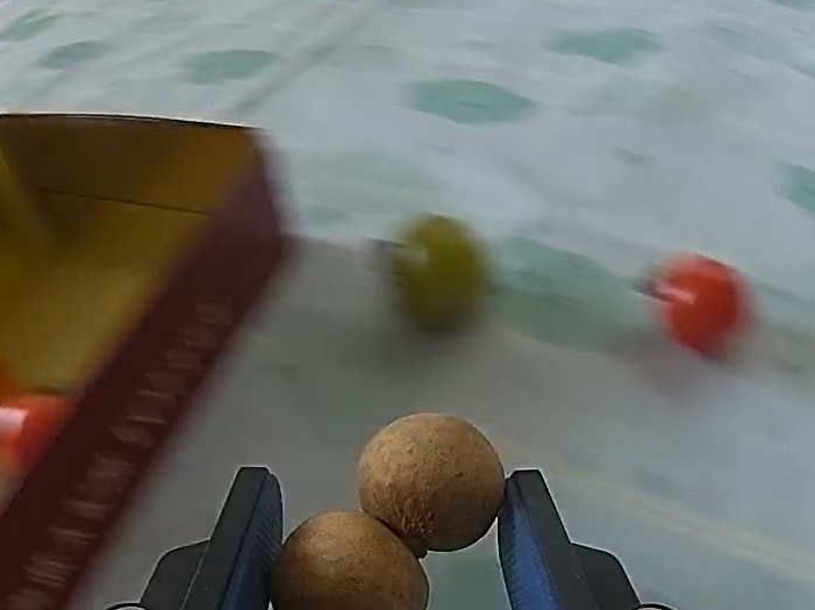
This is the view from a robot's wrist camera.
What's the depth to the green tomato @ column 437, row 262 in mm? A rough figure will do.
roughly 224 millimeters
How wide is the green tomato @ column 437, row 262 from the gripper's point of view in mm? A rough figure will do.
roughly 30 millimeters
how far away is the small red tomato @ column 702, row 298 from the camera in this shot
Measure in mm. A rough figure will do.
roughly 209 millimeters
